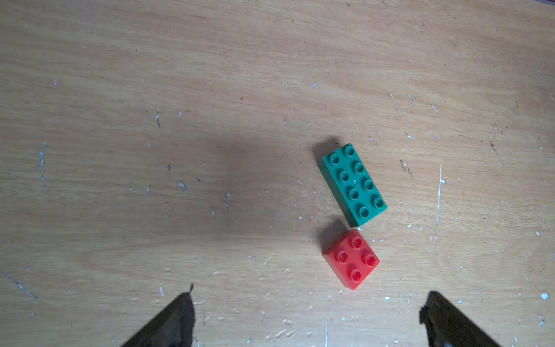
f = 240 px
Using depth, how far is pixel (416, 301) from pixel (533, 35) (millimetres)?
Around 406 millimetres.
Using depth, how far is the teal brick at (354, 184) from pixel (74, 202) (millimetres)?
Around 222 millimetres.
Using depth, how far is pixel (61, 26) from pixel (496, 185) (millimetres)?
Around 457 millimetres.
